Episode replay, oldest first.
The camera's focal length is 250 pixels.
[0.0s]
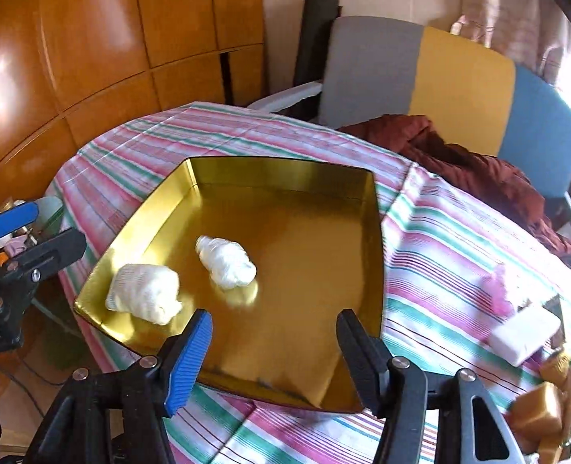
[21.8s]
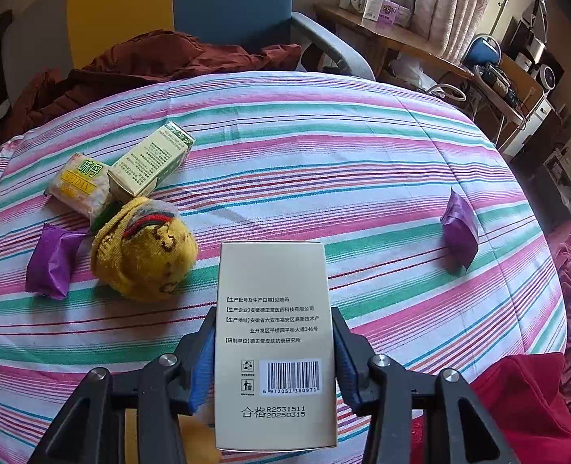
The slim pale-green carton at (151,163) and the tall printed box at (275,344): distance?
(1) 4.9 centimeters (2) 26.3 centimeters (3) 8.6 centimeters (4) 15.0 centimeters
(4) 15.0 centimeters
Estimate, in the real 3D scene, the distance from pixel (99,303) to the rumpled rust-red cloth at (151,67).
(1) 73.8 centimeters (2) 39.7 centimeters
(2) 39.7 centimeters
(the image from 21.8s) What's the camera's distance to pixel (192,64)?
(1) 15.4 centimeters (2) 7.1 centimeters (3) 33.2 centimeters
(3) 33.2 centimeters
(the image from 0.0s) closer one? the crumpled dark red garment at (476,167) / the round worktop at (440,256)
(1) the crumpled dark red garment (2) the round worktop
(2) the round worktop
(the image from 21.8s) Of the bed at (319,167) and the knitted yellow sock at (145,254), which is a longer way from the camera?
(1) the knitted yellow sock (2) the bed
(2) the bed
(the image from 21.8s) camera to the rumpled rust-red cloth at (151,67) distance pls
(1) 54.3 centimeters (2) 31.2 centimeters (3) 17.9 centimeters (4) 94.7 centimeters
(2) 31.2 centimeters
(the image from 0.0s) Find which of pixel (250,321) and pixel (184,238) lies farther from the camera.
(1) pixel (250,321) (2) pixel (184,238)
(2) pixel (184,238)
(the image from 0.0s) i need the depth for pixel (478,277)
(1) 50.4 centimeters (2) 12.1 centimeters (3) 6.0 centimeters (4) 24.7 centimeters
(4) 24.7 centimeters
